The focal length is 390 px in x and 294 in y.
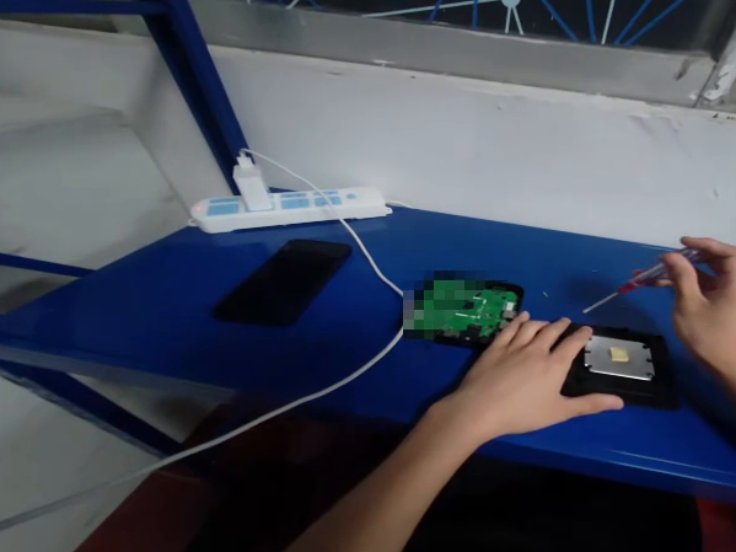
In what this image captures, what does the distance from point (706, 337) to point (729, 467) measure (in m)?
0.14

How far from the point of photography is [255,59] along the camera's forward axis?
24.19 inches

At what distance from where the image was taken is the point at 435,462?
10.61 inches

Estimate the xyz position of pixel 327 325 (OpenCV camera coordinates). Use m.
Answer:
(-0.035, 0.065, 0.434)

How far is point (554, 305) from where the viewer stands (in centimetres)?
39.0

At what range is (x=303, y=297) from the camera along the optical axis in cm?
45.7

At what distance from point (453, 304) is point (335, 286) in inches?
5.30

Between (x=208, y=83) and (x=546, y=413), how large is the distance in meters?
0.65

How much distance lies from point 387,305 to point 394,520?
235mm

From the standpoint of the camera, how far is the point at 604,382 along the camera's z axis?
0.30 metres

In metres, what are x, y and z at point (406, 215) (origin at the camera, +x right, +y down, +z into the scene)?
(0.062, -0.132, 0.651)

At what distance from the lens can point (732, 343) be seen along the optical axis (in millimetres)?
224

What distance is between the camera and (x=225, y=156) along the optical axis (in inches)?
25.95

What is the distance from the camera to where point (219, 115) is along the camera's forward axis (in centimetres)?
61.8

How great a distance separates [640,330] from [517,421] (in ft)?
0.62

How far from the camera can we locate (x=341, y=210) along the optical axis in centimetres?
59.2

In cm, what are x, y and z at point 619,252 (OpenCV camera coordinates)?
(34.7, -4.3, 47.0)
